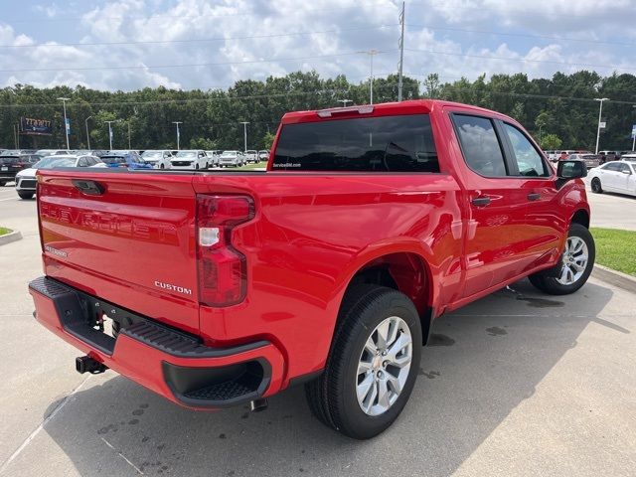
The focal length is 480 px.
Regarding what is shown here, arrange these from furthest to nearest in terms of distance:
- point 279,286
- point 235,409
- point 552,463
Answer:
point 235,409 → point 552,463 → point 279,286

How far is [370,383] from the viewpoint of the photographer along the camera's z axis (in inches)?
107

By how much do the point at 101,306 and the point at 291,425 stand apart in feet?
4.39

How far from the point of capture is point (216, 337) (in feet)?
6.64

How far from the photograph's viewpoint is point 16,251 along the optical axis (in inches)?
319

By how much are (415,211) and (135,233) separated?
1.59 m

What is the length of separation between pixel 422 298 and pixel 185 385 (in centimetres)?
177

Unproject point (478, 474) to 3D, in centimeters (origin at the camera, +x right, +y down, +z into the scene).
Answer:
(84, 123, 249)

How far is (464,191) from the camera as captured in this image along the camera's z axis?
3334 mm

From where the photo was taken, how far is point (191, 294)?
2072 millimetres

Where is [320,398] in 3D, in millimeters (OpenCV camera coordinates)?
(13, 865, 2566)

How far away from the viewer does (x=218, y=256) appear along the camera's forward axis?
6.48ft

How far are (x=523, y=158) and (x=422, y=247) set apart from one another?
209 cm

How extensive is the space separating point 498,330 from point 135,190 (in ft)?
11.9

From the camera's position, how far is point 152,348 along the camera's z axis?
2.10 m

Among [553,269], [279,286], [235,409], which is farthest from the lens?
[553,269]

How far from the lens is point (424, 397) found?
328 cm

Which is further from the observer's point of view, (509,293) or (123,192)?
(509,293)

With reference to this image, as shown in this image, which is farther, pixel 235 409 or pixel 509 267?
pixel 509 267

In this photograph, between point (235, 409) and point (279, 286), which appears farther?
point (235, 409)

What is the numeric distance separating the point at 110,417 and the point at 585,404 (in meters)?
3.12

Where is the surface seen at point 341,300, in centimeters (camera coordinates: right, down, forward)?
(12, 32, 246)

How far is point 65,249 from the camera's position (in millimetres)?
2855
